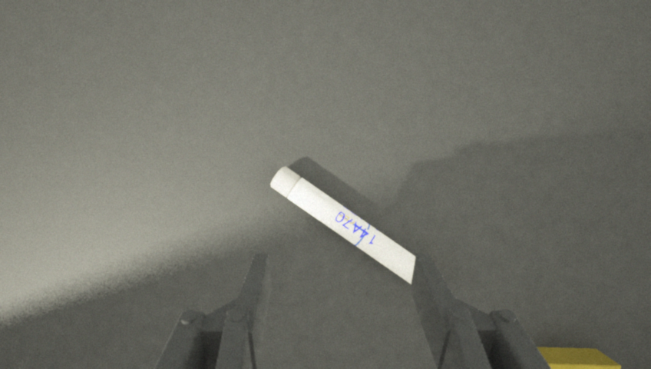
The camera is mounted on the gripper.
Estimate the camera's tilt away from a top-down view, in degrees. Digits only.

3

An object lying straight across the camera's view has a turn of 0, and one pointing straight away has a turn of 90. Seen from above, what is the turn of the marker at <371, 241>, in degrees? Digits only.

35

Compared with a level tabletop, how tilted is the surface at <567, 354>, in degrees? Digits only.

90

